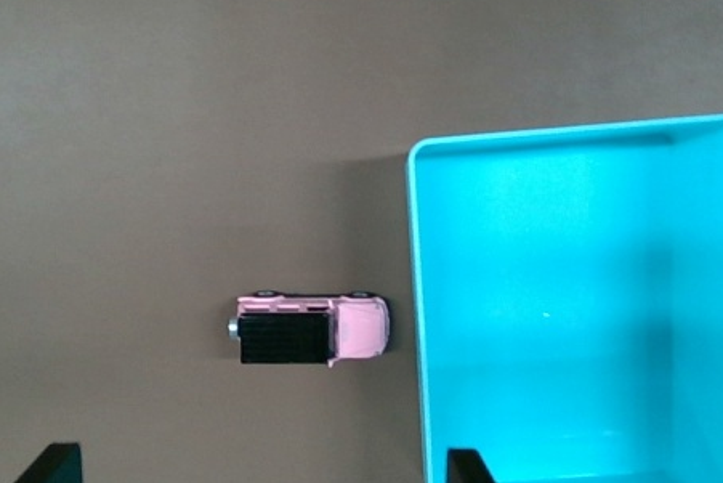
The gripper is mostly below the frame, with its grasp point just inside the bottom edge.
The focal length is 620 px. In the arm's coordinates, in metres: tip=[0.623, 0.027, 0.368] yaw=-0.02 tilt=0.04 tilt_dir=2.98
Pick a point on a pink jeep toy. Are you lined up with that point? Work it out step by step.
Pink jeep toy: at (279, 328)
Where the gripper would land: (312, 256)
Gap right in the image ≈ -0.025 m
Gap up in the image ≈ -0.052 m
Image right, in the arm's axes = (cos(yaw), sin(yaw)) = (cos(-0.02), sin(-0.02)) = (1.000, -0.020)
Image up, in the arm's axes = (-sin(yaw), cos(yaw)) = (0.020, 1.000)
Move = gap right · image right + gap up · image up = -0.025 · (1.000, -0.020) + (-0.052) · (0.020, 1.000) = (-0.026, -0.051) m
Goal = tip + move = (0.623, 0.027) + (-0.026, -0.051) = (0.597, -0.024) m
Length of the move = √((-0.026)² + (-0.051)²) = 0.057 m
Lined up (within 0.02 m)? 0.057 ≥ 0.02, so no
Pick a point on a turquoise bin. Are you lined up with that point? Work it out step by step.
Turquoise bin: at (589, 257)
Where the gripper would land: (312, 256)
Gap right in the image ≈ 0.235 m
Gap up in the image ≈ -0.002 m
Image right, in the arm's axes = (cos(yaw), sin(yaw)) = (cos(-0.02), sin(-0.02)) = (1.000, -0.020)
Image up, in the arm's axes = (-sin(yaw), cos(yaw)) = (0.020, 1.000)
Move = gap right · image right + gap up · image up = 0.235 · (1.000, -0.020) + (-0.002) · (0.020, 1.000) = (0.235, -0.007) m
Goal = tip + move = (0.623, 0.027) + (0.235, -0.007) = (0.858, 0.020) m
Length of the move = √(0.235² + (-0.007)²) = 0.235 m
Lined up (within 0.02 m)? 0.235 ≥ 0.02, so no
